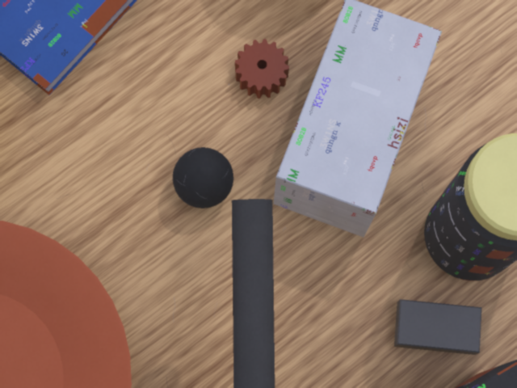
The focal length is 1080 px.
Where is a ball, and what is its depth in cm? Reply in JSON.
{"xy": [203, 178], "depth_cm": 67.9}
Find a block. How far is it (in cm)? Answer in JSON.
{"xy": [438, 326], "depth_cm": 68.2}
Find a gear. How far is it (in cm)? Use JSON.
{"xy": [258, 61], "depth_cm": 72.1}
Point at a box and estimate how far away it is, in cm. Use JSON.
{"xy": [355, 117], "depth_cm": 65.5}
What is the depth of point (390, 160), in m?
0.649
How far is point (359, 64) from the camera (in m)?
0.663
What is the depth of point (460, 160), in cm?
72.4
